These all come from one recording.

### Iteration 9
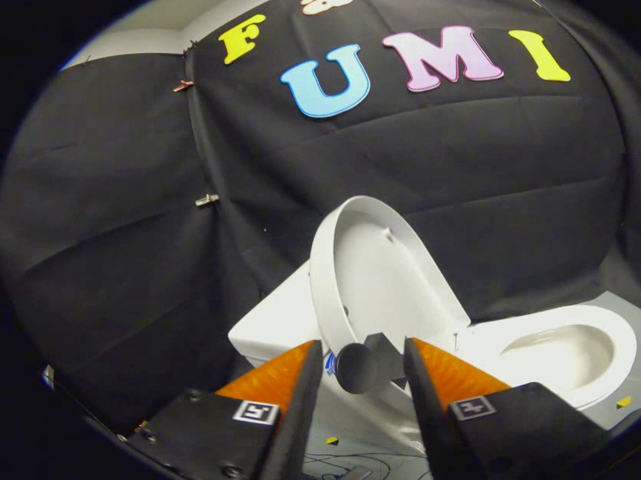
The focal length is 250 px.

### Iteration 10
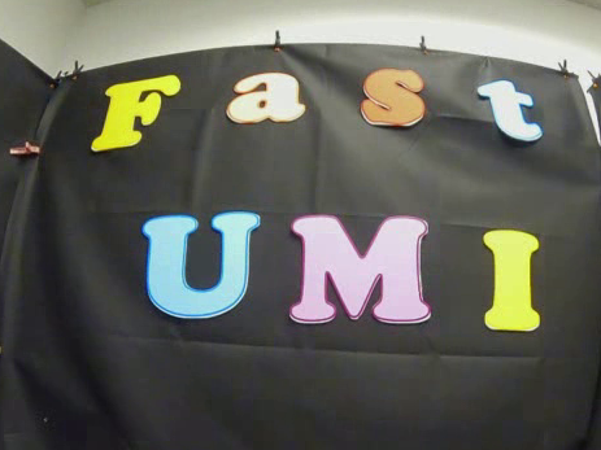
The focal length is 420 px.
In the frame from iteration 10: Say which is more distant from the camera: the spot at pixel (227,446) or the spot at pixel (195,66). spot at pixel (195,66)
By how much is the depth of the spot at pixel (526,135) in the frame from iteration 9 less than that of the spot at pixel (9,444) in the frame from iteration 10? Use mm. 396
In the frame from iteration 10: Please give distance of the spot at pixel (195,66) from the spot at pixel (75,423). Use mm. 1550
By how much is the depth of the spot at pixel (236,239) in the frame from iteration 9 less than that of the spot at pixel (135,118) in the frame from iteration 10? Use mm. 324
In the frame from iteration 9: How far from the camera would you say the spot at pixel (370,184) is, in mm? 845
